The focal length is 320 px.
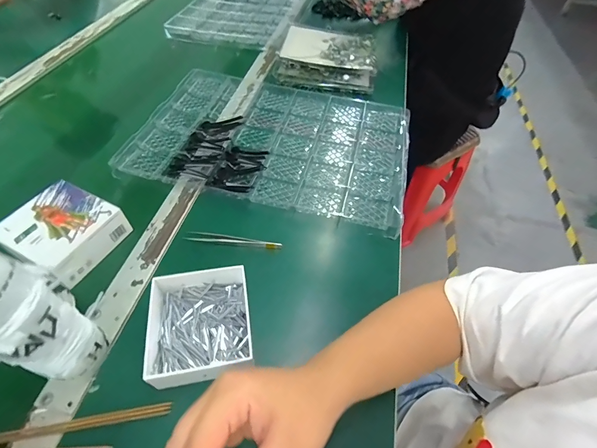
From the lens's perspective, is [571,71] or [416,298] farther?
[571,71]

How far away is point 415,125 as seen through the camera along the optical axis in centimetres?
98.5

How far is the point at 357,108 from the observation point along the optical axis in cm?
61.4

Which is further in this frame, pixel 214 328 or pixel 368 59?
pixel 368 59

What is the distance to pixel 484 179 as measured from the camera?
1.525 meters

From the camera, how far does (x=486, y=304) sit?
28.4cm

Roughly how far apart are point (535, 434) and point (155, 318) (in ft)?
1.079

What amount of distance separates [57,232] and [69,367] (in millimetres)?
171

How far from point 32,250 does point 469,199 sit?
152.6 centimetres

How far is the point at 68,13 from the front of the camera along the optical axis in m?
1.036

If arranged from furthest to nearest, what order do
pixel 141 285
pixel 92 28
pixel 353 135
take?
pixel 92 28 → pixel 353 135 → pixel 141 285

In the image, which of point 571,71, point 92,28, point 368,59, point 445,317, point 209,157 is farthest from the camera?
point 571,71

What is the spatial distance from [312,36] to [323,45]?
0.057 meters

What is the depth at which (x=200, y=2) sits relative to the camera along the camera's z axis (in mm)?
883

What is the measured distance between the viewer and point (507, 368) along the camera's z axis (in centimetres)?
26.3

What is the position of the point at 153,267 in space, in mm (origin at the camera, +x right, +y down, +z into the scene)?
(-180, 54, 399)

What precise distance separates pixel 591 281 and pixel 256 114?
52.9 centimetres

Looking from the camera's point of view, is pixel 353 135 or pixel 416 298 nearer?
pixel 416 298

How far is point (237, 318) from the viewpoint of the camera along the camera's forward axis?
1.142ft

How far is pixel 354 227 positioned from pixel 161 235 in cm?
26.3

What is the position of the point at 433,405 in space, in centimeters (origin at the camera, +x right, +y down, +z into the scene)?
(19.2, 25.7, 45.5)

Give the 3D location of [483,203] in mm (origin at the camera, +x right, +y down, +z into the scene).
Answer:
(835, -90, 1442)

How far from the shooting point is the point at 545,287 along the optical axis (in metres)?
0.253
